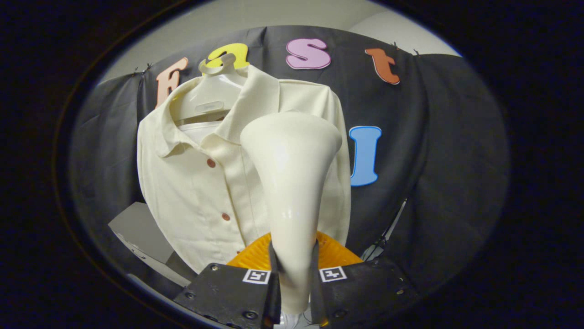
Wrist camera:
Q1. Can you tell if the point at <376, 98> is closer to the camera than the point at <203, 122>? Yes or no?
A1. No

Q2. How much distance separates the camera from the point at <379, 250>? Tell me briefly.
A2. Around 96.5 cm.

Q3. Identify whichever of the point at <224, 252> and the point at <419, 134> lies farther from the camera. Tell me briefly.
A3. The point at <419, 134> is the farther one.

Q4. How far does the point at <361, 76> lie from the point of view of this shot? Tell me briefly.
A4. It's 50.4 cm away.

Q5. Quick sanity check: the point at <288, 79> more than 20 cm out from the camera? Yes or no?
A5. Yes

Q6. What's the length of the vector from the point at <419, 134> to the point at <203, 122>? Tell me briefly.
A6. Just about 90.1 cm.

